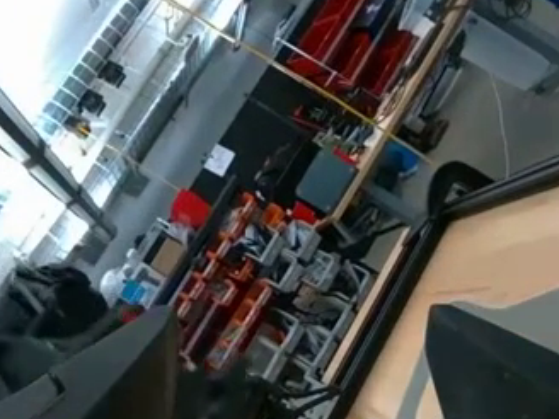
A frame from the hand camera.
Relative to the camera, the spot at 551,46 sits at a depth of 307 centimeters.
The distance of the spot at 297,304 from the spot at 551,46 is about 197 centimeters.
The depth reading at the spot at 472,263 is 64 centimeters.
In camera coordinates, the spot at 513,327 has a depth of 41 centimeters.
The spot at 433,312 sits 10 centimeters from the camera.
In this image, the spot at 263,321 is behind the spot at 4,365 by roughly 217 centimeters.
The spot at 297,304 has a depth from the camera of 252 centimeters.
